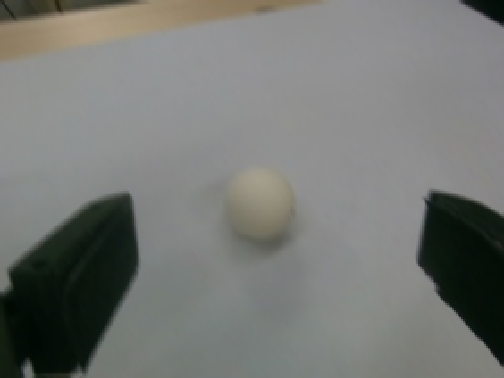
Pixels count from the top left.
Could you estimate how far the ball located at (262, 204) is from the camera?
I'd say 7.0 inches.

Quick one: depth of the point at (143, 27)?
It's 14.1 inches away.

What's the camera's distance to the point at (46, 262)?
Maybe 2.5 inches.

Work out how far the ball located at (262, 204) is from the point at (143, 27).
Roughly 11.1 inches.

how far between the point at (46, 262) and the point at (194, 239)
roughly 5.2 inches

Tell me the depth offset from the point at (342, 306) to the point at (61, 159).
1.2 inches farther.

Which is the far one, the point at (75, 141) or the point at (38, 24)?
The point at (38, 24) is the farther one.

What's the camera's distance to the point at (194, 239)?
The camera is 7.7 inches from the point at (194, 239).

